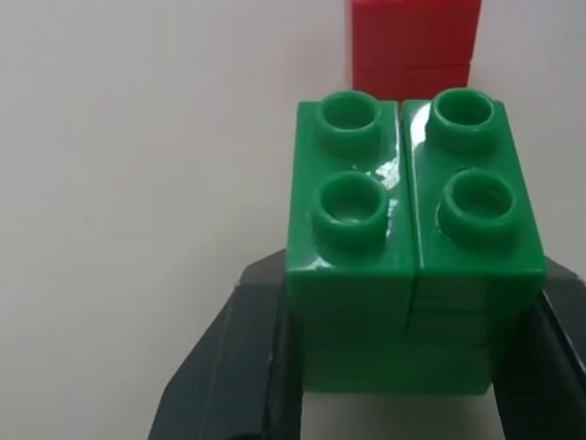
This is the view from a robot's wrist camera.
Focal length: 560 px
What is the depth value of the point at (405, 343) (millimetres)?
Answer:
~80 millimetres.
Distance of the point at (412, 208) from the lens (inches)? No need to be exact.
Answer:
~3 inches.
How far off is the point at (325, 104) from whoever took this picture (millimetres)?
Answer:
~85 millimetres.
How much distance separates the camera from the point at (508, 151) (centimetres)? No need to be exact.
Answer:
~8 centimetres.
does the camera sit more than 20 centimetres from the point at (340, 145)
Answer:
No.
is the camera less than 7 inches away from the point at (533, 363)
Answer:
Yes.
